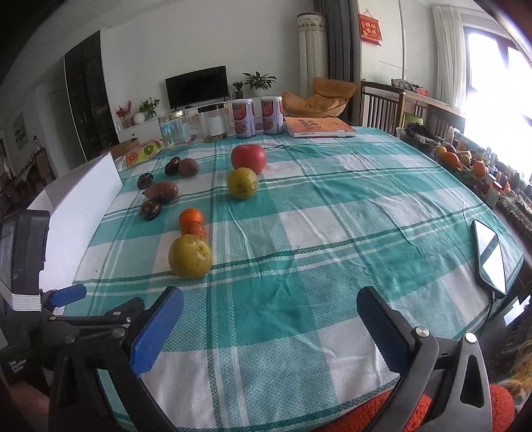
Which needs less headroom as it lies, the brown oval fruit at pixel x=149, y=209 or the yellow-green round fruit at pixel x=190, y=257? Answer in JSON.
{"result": "brown oval fruit"}
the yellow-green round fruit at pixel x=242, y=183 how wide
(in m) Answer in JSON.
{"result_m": 0.048}
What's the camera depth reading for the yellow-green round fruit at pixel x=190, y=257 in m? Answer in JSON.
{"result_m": 0.191}
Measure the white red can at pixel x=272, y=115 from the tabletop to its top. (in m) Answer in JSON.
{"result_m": 0.116}
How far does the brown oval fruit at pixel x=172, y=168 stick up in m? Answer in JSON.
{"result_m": 0.030}
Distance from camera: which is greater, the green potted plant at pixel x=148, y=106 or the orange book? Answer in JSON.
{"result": "green potted plant"}
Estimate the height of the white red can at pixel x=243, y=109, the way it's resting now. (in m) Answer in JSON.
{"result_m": 0.114}
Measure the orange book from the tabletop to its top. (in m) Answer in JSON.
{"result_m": 0.031}
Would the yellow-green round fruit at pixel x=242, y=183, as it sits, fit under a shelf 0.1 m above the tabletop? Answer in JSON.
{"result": true}
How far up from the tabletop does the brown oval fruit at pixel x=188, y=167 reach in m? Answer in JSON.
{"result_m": 0.032}
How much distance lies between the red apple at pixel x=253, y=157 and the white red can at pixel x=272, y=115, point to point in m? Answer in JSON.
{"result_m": 0.285}
